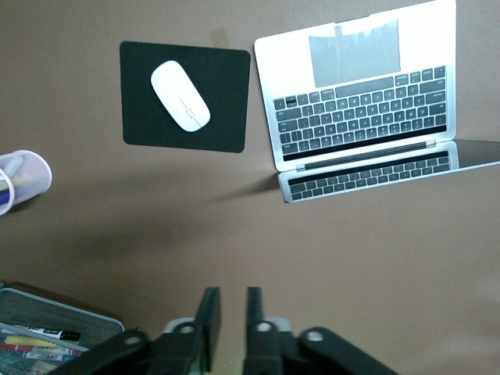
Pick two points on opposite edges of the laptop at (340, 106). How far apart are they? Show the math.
Real size ≈ 30.1 cm
Edge pixels: (267, 121), (454, 83)
Size in pixels = √((454 − 267)² + (121 − 83)²) = 191 px
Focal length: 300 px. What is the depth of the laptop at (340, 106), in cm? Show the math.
Depth = focal length × real size ÷ size in pixels = 300 × 30.1 ÷ 191 = 47.3 cm
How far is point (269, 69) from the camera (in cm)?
47.0
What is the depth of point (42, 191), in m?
0.523
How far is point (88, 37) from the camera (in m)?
0.465
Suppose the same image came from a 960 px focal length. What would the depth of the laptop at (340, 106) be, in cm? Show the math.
Depth = focal length × real size ÷ size in pixels = 960 × 30.1 ÷ 191 = 151.3 cm
